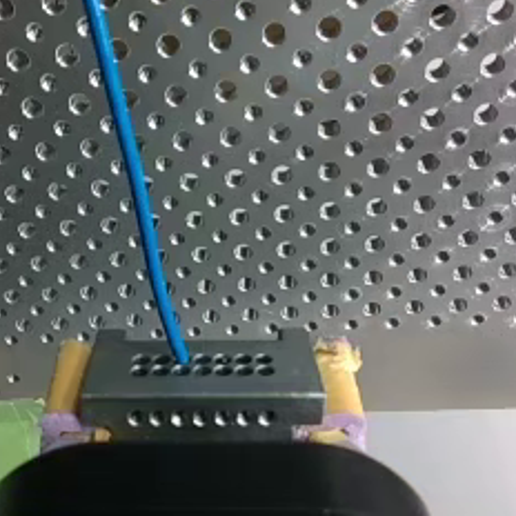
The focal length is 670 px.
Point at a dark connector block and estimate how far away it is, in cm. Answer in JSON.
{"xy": [201, 394], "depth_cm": 9.7}
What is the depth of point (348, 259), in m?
0.312
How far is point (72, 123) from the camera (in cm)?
27.7
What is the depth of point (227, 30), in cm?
25.1
